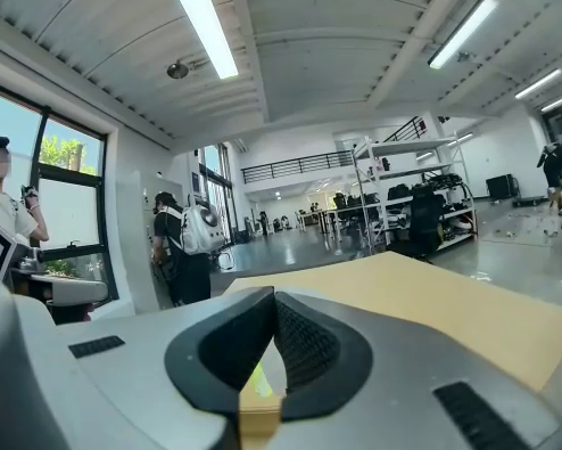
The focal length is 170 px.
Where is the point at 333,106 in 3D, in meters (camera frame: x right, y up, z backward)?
(0.897, 1.950, -2.398)

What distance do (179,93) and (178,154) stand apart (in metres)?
1.27

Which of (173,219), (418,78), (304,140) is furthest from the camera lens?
(304,140)

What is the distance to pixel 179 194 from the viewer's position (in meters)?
2.19

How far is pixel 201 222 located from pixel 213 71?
65.29 inches

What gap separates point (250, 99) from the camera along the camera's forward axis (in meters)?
2.03

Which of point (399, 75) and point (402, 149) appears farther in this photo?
point (402, 149)

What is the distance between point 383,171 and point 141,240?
10.046ft

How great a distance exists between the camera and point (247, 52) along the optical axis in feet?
3.67

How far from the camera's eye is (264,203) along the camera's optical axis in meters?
4.95

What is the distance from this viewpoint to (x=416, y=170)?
6.748 feet

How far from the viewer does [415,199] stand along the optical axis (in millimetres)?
1865

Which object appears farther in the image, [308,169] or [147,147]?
[308,169]

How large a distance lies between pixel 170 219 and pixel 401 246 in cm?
243.7

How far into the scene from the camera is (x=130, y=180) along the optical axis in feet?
4.91

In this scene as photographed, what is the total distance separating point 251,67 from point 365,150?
1.83 meters

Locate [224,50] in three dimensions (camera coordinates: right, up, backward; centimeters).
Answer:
(-44.9, 136.1, -92.0)

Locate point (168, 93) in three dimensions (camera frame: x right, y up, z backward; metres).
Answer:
(-1.383, 1.562, -1.511)

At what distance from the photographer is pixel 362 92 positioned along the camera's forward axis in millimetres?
2131

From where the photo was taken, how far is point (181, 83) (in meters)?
1.42

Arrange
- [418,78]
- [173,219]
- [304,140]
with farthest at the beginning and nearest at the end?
[304,140] > [418,78] > [173,219]

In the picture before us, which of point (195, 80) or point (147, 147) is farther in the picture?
point (147, 147)

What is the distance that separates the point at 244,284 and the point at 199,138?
2.64 meters
